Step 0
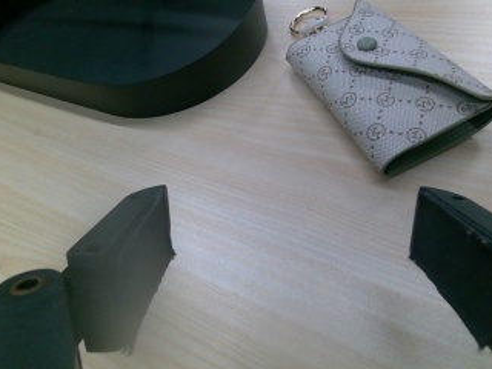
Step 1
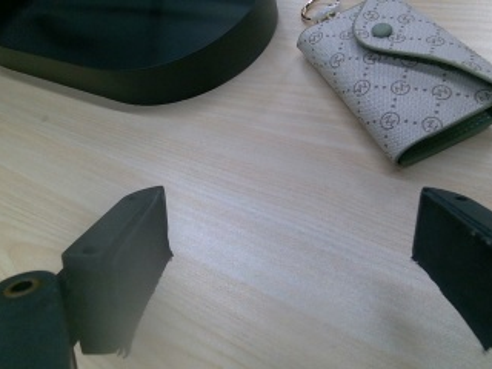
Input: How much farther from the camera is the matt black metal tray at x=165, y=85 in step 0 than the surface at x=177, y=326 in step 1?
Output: 5.8 centimetres
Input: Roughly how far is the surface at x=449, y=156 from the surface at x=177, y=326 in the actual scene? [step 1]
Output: About 14.6 centimetres
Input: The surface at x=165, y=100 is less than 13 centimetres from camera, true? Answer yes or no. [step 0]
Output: No
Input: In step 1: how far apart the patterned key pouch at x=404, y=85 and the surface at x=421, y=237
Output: About 9.1 centimetres
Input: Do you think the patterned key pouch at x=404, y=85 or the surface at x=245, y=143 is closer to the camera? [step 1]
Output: The patterned key pouch at x=404, y=85
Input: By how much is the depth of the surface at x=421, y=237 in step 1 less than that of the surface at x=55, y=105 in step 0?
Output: 16.3 centimetres
